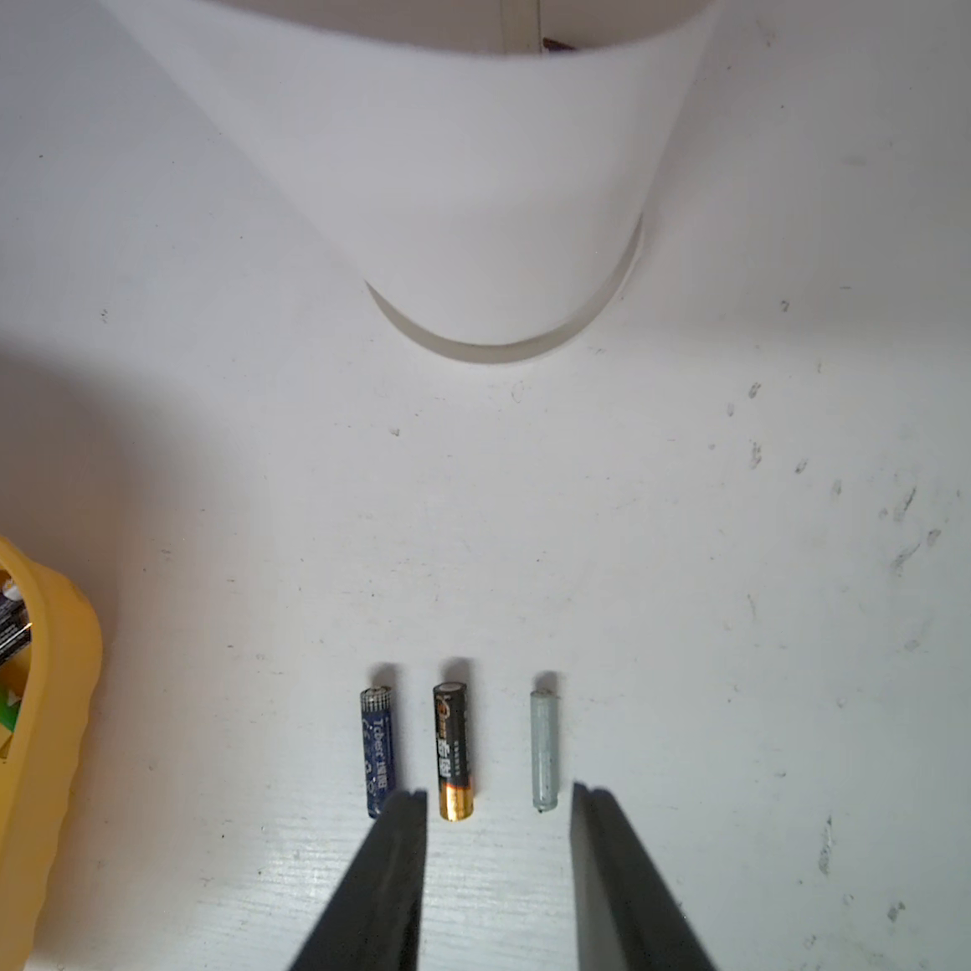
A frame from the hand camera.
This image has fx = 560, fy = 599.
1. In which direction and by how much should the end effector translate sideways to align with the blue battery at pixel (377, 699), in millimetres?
Left by 48 millimetres.
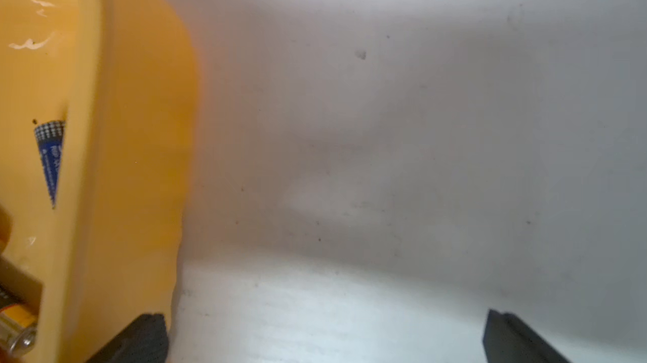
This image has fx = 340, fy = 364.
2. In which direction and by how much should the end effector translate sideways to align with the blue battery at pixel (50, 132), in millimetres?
Left by 107 millimetres.
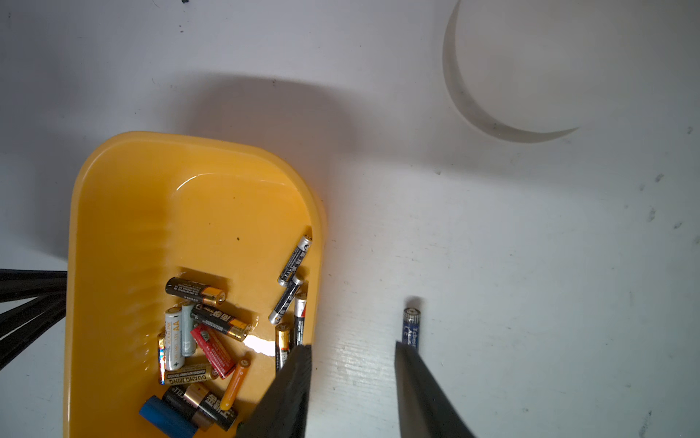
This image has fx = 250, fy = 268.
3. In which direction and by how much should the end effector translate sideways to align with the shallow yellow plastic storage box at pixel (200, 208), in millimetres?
Left by 131 millimetres.
